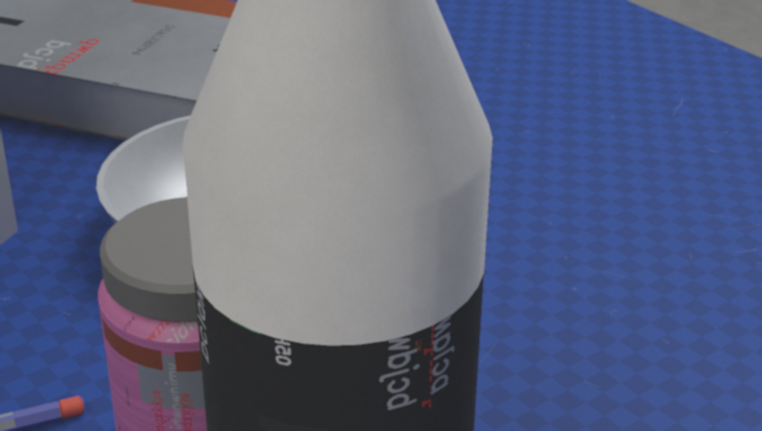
- What's the camera's distance to the surface at (190, 315)?
A. 0.413 m
B. 0.237 m
C. 0.136 m
- A
- Does the surface at (438, 128) or the surface at (196, 351) sit farther from the camera?
A. the surface at (438, 128)
B. the surface at (196, 351)
- B
- Depth to the surface at (260, 363), please.
A. 0.310 m
B. 0.176 m
C. 0.100 m
- A
- Estimate how far from the lens the surface at (112, 215) is.
A. 0.565 m
B. 1.205 m
- A
- What's the straight distance from the surface at (196, 351) over to the surface at (438, 128)?
A. 0.329 m
B. 0.664 m
C. 0.163 m
- C
